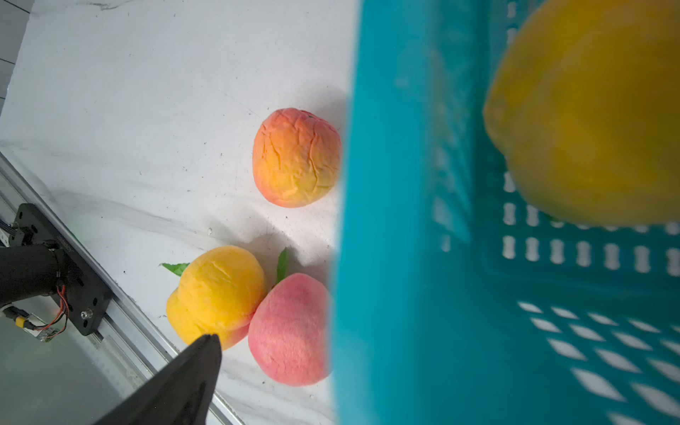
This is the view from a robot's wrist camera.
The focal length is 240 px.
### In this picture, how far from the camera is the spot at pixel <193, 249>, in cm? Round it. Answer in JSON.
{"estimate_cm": 26}

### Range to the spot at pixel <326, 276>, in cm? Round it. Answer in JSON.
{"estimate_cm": 22}

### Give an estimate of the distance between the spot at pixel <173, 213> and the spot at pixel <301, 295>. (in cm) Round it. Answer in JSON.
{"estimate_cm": 19}

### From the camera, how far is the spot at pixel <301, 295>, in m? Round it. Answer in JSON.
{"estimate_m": 0.18}

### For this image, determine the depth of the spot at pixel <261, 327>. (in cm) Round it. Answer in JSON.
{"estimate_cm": 17}

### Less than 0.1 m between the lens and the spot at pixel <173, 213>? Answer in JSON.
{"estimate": false}

